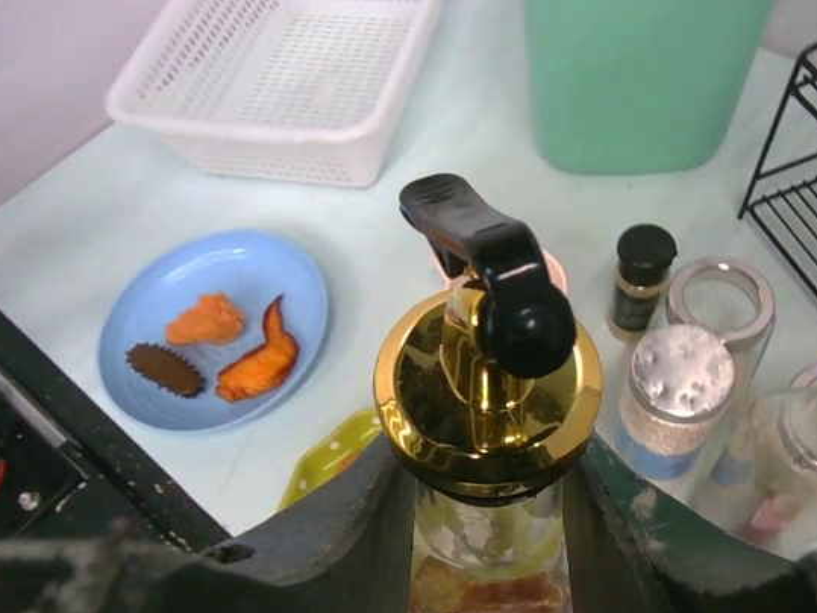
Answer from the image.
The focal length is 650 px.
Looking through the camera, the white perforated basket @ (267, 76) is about 73 centimeters away.
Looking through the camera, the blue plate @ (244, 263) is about 60 centimeters away.
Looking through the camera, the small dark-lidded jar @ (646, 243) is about 46 centimeters away.
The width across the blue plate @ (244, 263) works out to 19 centimeters.
